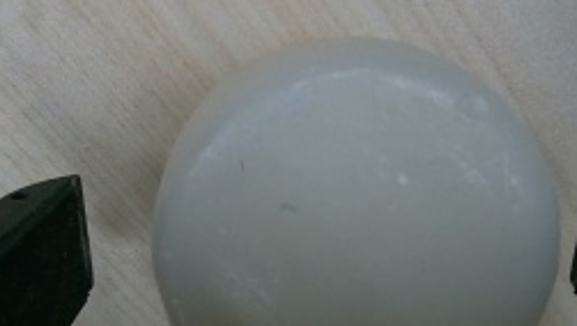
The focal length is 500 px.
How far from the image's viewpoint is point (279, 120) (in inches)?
2.85

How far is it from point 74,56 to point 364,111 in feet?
0.21

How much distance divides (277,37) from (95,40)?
0.121ft

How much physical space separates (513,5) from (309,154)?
0.202 feet

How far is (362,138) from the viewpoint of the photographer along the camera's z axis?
2.86 inches

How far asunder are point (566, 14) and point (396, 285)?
7.0 centimetres

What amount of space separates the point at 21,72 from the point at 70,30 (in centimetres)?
1.3

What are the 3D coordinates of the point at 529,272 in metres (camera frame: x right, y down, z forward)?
(0.038, 0.017, 0.078)

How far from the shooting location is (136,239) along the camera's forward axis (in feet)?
0.36

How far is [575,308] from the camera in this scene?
0.12m

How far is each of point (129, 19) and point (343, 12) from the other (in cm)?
4.3

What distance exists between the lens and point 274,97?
7.3 centimetres

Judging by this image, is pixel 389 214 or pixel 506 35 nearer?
pixel 389 214

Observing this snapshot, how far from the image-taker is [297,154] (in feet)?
0.24

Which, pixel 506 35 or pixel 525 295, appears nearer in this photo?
pixel 525 295

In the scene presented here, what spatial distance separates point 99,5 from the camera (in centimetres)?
10.0

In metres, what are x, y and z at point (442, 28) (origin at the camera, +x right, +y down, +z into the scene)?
(0.032, -0.028, 0.103)

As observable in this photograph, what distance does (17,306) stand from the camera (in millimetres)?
66

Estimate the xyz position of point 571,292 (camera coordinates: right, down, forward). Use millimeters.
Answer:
(66, 30, 117)

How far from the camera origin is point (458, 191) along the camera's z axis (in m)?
0.07

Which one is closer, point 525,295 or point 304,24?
point 525,295
